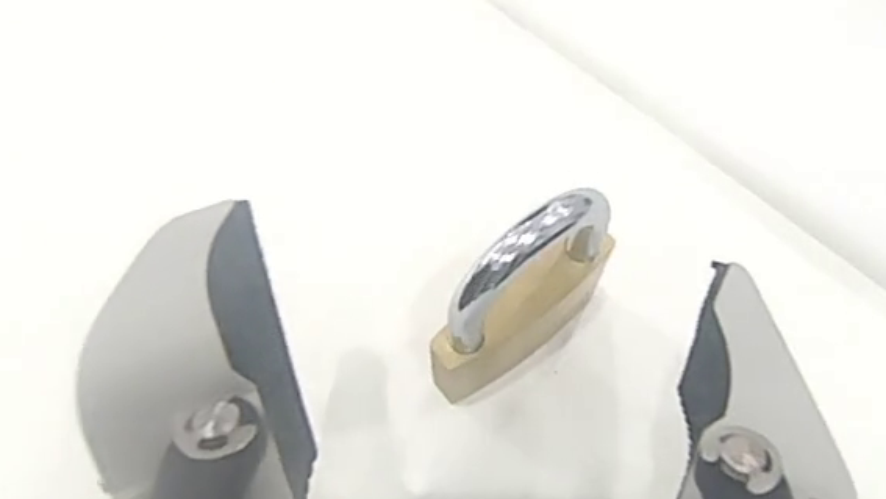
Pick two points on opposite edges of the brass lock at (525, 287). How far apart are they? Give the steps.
Actual size ≈ 5.0 cm
Edges: (434, 378), (608, 205)
Apparent size = sqrt((608 - 434)^2 + (378 - 205)^2) = 245 px
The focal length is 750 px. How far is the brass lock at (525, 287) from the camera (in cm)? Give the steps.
Distance = focal length * actual size / apparent size = 750 * 5.0 / 245 = 15.3 cm
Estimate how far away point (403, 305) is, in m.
0.185
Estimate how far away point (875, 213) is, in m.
0.196
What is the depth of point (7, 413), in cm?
17.3
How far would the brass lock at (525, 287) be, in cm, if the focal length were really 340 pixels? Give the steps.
Distance = focal length * actual size / apparent size = 340 * 5.0 / 245 = 6.9 cm
